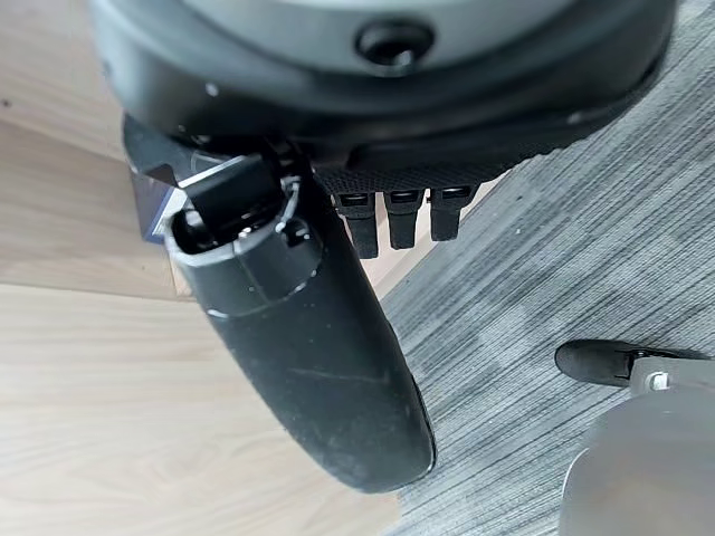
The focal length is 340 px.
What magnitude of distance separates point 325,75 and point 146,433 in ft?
1.680

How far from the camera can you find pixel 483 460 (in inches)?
24.62

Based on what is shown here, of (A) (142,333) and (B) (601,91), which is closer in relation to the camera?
(B) (601,91)

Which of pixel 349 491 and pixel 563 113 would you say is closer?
pixel 563 113

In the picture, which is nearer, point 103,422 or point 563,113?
point 563,113

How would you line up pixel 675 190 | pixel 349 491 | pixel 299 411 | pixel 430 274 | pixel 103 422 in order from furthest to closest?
pixel 430 274, pixel 349 491, pixel 675 190, pixel 103 422, pixel 299 411

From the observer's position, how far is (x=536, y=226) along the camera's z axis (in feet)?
1.998

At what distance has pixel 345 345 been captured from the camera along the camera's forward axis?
0.232ft

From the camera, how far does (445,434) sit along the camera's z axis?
67.7 centimetres

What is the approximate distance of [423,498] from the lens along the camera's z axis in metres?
0.694

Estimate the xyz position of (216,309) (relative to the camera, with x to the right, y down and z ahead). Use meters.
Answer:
(-0.027, 0.006, 0.064)

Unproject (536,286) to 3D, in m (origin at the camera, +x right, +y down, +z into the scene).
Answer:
(0.319, 0.012, 0.598)

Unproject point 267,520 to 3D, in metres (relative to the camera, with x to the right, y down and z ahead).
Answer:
(-0.127, 0.344, 0.480)

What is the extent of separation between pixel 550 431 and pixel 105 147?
939 mm

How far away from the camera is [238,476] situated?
478mm

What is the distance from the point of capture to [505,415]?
60.9cm

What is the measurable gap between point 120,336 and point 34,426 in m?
0.127

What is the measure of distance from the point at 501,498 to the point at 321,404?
0.688 meters

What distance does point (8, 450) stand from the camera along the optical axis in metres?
0.335

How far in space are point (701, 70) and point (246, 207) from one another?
0.741 m

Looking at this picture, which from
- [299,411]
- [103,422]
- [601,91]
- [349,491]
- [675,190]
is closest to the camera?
[601,91]

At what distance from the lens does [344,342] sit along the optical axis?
70 mm

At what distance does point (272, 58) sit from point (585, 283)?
2.101 ft
